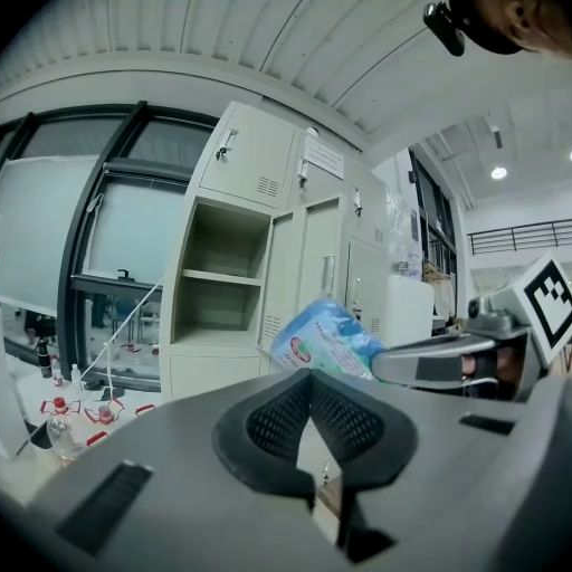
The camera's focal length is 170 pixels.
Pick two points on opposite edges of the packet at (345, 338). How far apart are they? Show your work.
True size: about 10.4 cm
Edge pixels: (281, 330), (380, 343)
Apparent size = sqrt((380 - 281)^2 + (343 - 330)^2) = 100 px
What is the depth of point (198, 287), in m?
0.74
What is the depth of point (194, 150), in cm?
101.8
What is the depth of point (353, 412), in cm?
6.7
